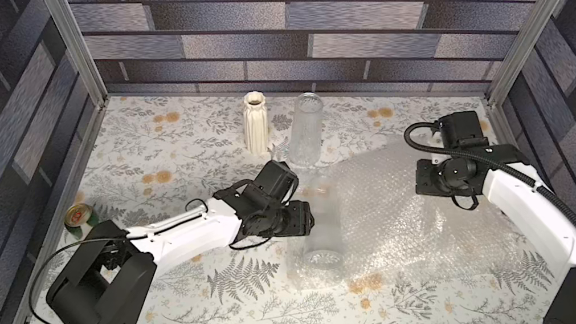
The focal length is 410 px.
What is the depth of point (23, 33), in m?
0.907
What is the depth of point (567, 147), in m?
0.967
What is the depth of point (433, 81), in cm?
125.1
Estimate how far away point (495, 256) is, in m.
0.899
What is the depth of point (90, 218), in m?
0.860
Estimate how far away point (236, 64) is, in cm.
119.3
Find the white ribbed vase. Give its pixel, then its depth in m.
(255, 102), 0.987 m
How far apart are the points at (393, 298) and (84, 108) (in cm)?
97.1
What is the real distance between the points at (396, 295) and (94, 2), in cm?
98.7
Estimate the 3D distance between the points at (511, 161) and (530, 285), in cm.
44.9
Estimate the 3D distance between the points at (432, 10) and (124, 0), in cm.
78.5
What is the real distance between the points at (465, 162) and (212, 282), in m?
0.567
